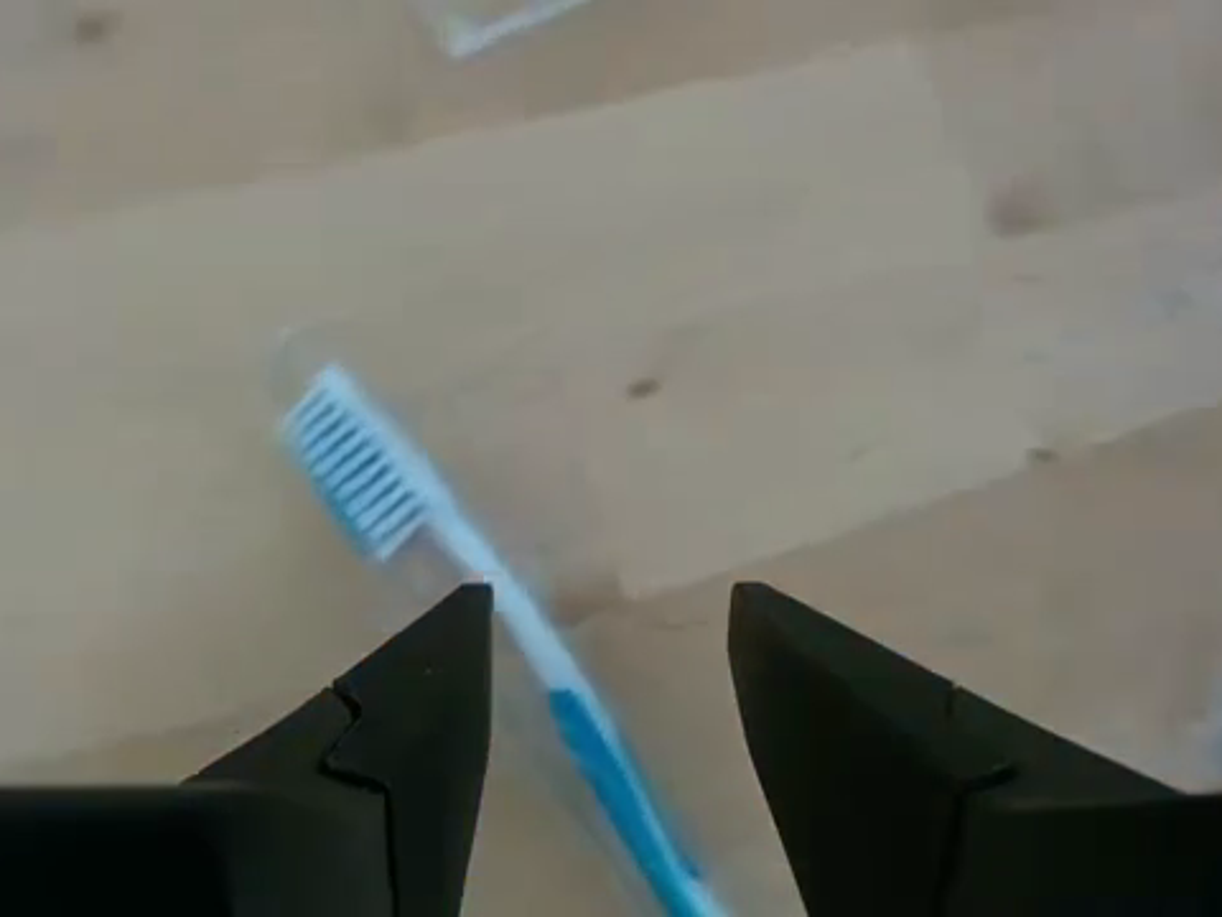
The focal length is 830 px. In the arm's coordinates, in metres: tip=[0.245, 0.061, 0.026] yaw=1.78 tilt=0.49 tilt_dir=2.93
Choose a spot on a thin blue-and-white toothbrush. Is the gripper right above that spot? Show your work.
Thin blue-and-white toothbrush: at (520, 612)
Where the gripper would land: (548, 596)
Offset right in the image ≈ -0.005 m
Offset up in the image ≈ -0.003 m
Image right, in the arm's axes = (cos(yaw), sin(yaw)) = (cos(1.78), sin(1.78)) = (-0.208, 0.978)
Image up, in the arm's axes = (-sin(yaw), cos(yaw)) = (-0.978, -0.208)
Move = offset right × image right + offset up × image up = -0.005 × (-0.208, 0.978) + (-0.003) × (-0.978, -0.208) = (0.004, -0.004) m
Goal = tip + move = (0.245, 0.061) + (0.004, -0.004) = (0.249, 0.057) m
Length of the move = √(0.004² + (-0.004)²) = 0.006 m
Lined up (within 0.02 m)? 0.006 < 0.02, so yes
